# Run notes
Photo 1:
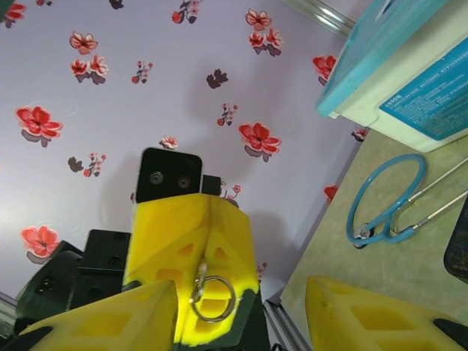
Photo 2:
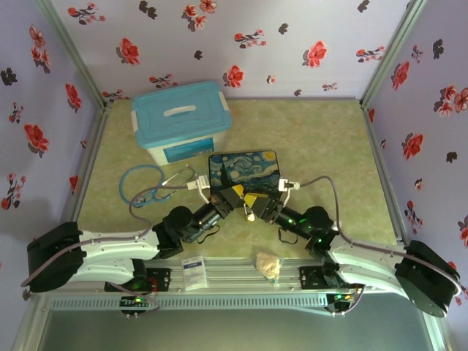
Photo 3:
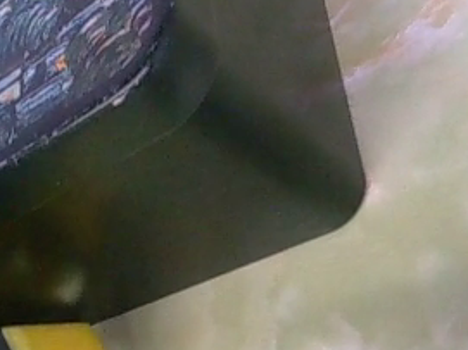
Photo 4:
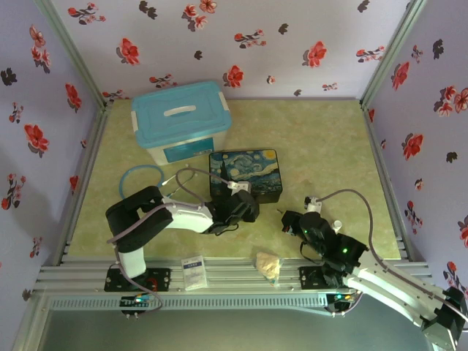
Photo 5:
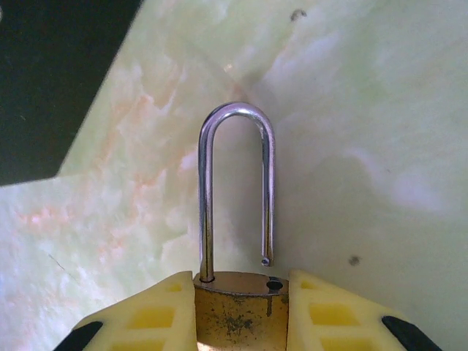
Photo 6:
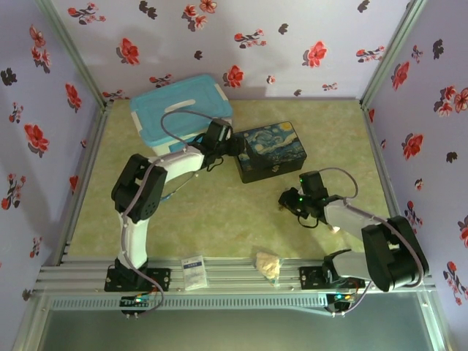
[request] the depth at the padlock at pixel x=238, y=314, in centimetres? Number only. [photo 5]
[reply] 7.6
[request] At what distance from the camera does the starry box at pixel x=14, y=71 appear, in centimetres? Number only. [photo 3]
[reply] 14.7
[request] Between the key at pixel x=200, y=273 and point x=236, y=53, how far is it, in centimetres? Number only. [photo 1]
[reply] 76.7
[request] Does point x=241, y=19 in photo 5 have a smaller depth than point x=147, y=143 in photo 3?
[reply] yes
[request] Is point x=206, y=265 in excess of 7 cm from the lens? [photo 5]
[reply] yes
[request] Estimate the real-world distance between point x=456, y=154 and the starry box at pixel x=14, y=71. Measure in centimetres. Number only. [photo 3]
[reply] 10.8
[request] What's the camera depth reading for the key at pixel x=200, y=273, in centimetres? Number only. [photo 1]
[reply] 10.1
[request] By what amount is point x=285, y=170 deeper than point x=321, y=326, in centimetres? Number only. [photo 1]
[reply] 69.4
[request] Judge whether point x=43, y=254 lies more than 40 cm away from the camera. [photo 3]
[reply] no
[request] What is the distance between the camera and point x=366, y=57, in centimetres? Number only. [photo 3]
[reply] 20.2
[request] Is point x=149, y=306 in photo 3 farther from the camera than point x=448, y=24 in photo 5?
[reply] yes
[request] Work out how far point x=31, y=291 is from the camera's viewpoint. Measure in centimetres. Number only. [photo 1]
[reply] 20.0
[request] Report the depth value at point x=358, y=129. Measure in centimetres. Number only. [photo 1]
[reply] 78.8
